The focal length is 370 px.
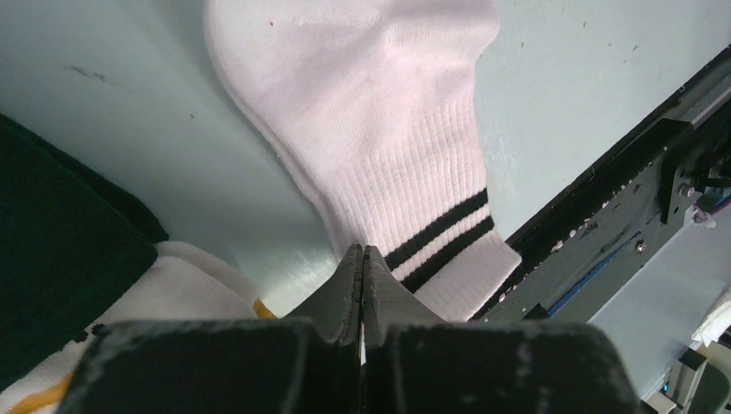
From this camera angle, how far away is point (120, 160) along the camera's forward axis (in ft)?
0.337

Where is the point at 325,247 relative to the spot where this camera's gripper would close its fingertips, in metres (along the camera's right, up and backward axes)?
(-0.016, 0.002, -0.002)

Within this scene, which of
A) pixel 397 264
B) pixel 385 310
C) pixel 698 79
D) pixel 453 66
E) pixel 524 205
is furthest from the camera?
pixel 698 79

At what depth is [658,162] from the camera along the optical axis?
26.8cm

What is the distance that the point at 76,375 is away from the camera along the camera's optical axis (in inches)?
1.23

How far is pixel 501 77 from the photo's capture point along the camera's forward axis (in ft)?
0.529

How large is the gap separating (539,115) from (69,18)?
0.603 feet

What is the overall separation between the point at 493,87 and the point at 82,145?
15.0 centimetres

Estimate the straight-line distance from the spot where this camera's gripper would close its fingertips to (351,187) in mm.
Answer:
28

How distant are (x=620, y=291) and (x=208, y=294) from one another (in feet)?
1.175

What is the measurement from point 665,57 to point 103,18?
0.280m

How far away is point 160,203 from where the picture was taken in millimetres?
112

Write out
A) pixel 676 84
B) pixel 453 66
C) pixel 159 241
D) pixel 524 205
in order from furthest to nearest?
pixel 676 84 → pixel 524 205 → pixel 453 66 → pixel 159 241

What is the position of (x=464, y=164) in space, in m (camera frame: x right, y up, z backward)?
(0.042, 0.019, -0.159)

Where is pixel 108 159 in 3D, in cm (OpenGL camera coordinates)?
(-7.1, 1.3, -10.1)

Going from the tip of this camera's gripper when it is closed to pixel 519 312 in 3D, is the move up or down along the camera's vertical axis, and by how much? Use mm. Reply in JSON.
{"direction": "down", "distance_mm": 54}

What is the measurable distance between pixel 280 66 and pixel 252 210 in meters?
0.049

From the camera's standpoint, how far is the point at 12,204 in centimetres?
7.9

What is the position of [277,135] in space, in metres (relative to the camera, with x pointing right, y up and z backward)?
(-0.028, 0.022, -0.114)

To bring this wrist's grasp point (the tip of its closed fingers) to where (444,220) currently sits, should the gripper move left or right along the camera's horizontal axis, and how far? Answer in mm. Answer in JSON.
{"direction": "right", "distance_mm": 36}

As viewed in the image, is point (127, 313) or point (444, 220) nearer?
point (127, 313)

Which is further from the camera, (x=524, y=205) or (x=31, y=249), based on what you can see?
(x=524, y=205)

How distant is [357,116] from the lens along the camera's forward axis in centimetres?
12.4

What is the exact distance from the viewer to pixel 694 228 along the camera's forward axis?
1.200 ft

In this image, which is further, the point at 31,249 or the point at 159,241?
the point at 159,241

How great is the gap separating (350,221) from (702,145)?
0.972ft

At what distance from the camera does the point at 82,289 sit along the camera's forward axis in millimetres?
89
